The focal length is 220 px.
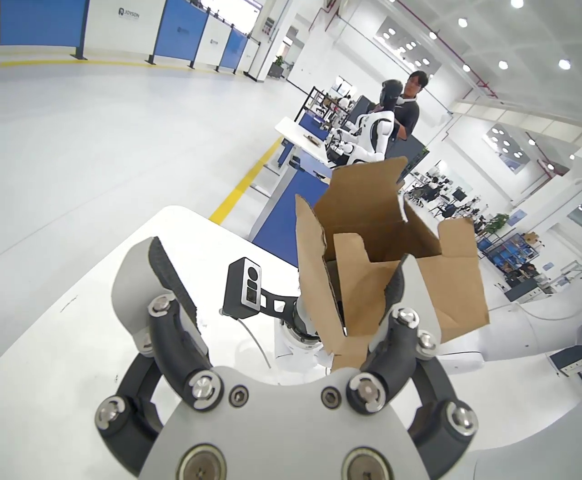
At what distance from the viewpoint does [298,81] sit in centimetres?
624.9

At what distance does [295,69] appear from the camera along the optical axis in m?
6.122

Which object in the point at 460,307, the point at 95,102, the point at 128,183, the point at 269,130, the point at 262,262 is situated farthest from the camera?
the point at 269,130

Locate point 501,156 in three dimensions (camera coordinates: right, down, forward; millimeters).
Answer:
(5826, -2398, 5372)

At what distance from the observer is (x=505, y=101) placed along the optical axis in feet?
15.115

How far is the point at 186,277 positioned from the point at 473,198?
7754 mm

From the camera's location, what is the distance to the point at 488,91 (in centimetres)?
499.6

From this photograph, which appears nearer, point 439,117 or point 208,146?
point 208,146

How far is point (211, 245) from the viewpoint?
0.584 m

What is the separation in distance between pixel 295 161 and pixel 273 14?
6295 millimetres

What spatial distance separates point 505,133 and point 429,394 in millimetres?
8101

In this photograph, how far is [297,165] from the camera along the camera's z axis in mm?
1133

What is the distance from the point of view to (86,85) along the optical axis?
2.059 metres

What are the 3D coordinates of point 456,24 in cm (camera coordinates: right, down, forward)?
(363.8, -465.5, 398.9)

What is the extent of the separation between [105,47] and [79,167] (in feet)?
8.832

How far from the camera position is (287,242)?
51.14 inches

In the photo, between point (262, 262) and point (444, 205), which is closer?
point (262, 262)

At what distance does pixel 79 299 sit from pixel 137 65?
14.456ft

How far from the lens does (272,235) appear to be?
1289 mm

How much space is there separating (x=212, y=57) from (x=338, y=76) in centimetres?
352.1

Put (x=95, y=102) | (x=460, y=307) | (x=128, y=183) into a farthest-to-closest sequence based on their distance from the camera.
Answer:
(x=95, y=102)
(x=128, y=183)
(x=460, y=307)

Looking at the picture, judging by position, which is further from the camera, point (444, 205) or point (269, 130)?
point (444, 205)

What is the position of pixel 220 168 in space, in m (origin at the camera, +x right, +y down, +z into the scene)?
(-0.681, -0.835, 2.330)
